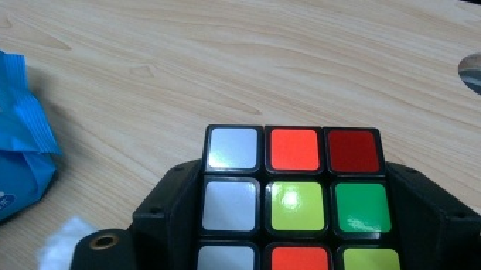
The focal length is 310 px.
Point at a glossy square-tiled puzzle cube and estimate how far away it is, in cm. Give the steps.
Position in the image: (296, 256)
Opposite edges: (200, 219), (395, 224)
Apparent size = sqrt((395 - 200)^2 + (224 - 219)^2) = 195 px
Physical size: about 5.6 cm
Depth = focal length * physical size / apparent size = 310 * 5.6 / 195 = 8.9 cm
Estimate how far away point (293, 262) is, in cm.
8.2
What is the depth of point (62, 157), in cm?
20.0
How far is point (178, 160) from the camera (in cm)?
19.6
